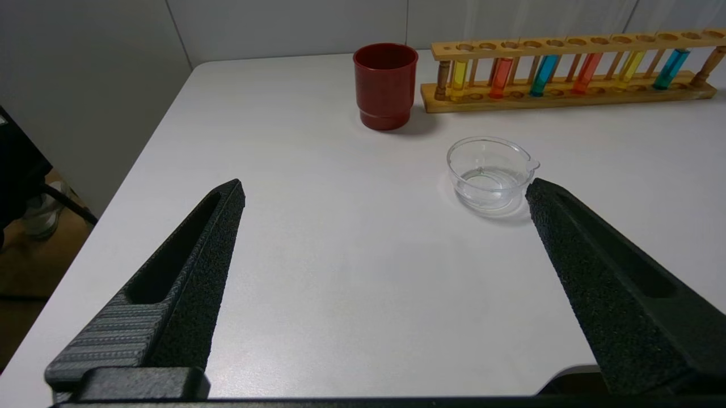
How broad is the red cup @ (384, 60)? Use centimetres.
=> Maybe 7 centimetres.
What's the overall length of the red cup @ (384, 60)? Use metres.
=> Roughly 0.11 metres.
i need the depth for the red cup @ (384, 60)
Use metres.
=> I'd estimate 0.49 metres.
